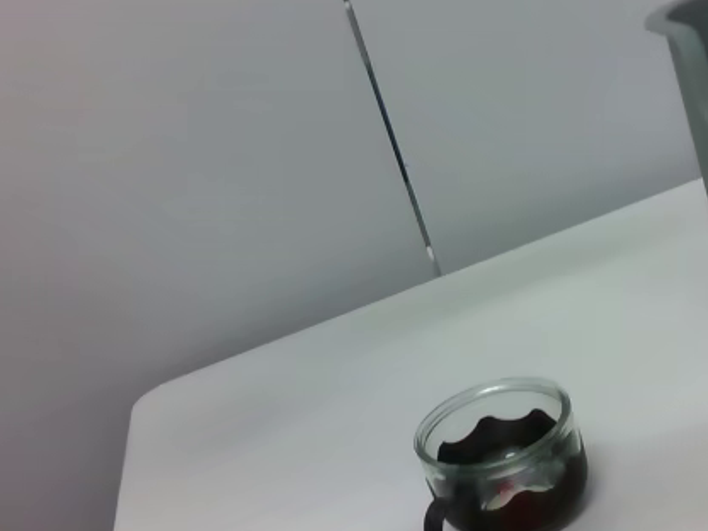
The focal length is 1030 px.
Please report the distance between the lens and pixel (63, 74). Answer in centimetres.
76.1 cm or so.
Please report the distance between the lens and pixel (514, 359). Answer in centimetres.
64.0 cm or so.
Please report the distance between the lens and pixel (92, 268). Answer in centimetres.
81.0 cm or so.
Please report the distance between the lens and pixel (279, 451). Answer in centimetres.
63.9 cm or so.
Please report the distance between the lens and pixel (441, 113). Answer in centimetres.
81.7 cm or so.
